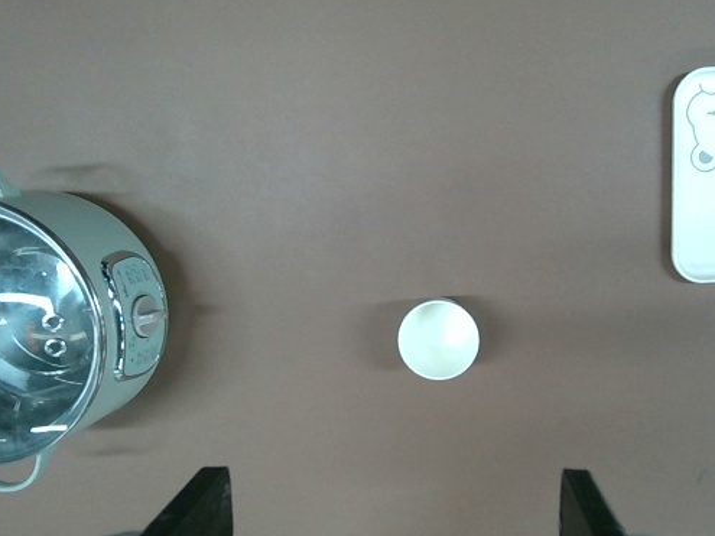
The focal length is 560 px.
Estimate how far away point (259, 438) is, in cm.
63.7
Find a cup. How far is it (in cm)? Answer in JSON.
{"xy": [436, 335], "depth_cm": 56.8}
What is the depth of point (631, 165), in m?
0.59
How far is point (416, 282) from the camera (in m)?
0.61
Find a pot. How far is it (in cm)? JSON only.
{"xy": [65, 292], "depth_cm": 54.3}
